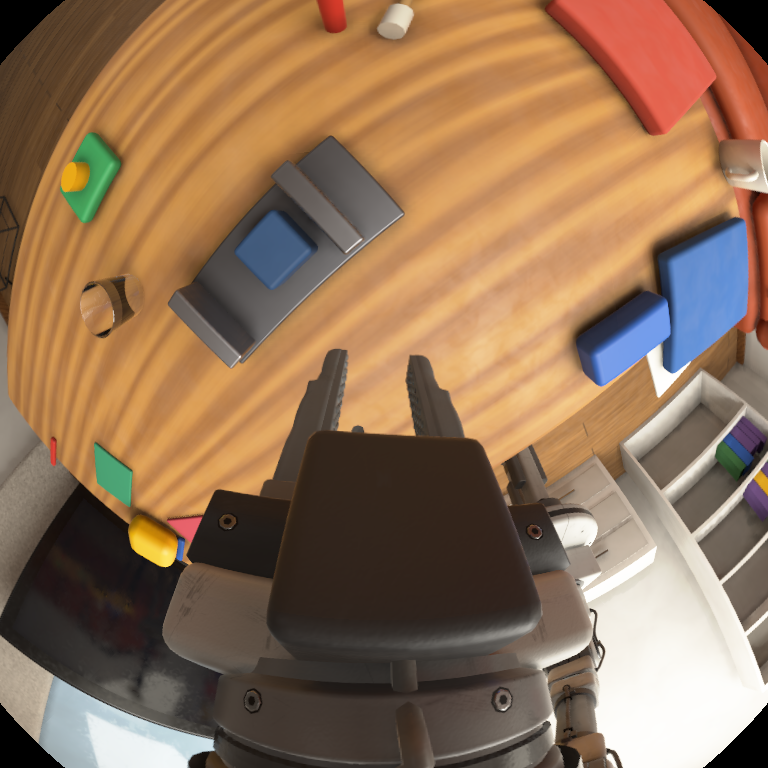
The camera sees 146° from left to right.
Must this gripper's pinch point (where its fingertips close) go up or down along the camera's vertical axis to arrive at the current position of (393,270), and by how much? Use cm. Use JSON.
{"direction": "up", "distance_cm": 9.6}

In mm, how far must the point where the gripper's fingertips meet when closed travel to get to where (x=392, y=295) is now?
135

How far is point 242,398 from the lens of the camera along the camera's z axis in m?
0.332

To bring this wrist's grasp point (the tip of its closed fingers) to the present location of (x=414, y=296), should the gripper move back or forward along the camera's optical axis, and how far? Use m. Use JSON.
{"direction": "forward", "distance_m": 0.113}

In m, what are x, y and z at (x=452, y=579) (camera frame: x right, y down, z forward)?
(0.008, 0.022, 0.028)

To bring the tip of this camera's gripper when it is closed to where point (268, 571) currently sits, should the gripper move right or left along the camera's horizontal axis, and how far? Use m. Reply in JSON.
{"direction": "left", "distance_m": 0.018}

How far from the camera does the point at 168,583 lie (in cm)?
97.2

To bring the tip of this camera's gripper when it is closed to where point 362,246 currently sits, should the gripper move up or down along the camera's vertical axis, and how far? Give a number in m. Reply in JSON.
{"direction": "up", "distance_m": 0.108}

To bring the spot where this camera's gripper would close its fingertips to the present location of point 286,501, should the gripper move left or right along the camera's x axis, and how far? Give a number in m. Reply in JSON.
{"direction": "left", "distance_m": 0.018}

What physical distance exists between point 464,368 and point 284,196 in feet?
0.819

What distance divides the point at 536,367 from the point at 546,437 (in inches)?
51.34

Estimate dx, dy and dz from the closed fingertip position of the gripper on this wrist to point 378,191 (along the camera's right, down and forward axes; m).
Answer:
(-0.001, -0.151, 0.049)

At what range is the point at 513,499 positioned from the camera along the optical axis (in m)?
0.804

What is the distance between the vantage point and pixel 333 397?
119 mm

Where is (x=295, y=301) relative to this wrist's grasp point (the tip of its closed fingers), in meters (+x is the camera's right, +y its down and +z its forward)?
(-0.078, -0.066, 0.094)

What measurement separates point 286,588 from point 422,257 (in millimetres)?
279

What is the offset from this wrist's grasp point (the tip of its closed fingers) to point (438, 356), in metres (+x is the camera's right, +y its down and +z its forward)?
(0.061, -0.019, 0.145)

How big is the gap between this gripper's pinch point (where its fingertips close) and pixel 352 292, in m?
0.137

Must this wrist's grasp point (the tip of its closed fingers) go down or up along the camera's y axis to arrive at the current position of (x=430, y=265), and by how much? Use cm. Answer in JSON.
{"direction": "up", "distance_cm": 10.1}

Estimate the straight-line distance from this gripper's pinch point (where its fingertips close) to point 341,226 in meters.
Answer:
0.113
